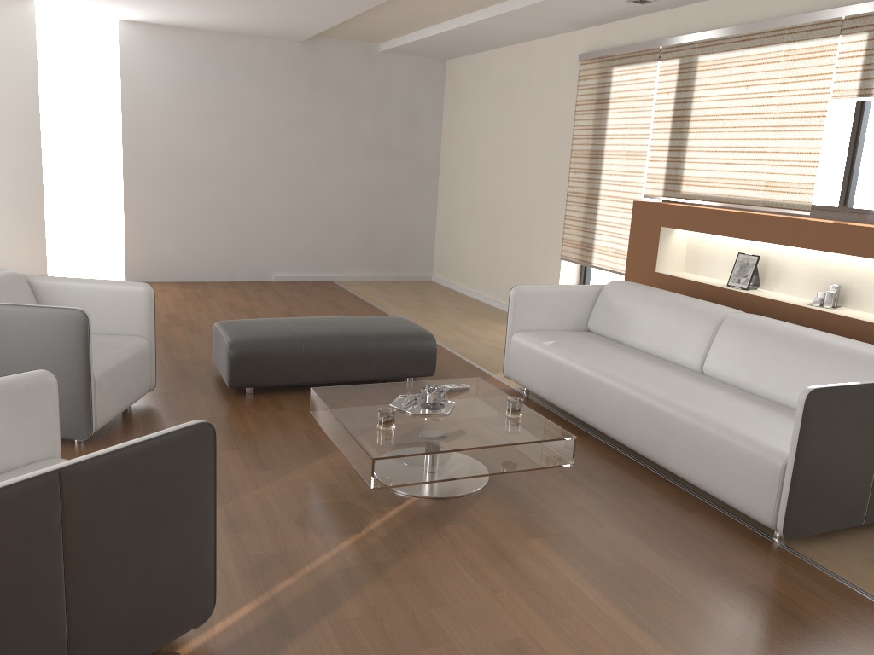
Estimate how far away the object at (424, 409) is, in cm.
343.4
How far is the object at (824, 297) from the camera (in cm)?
422.0
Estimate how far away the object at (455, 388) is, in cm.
370.3
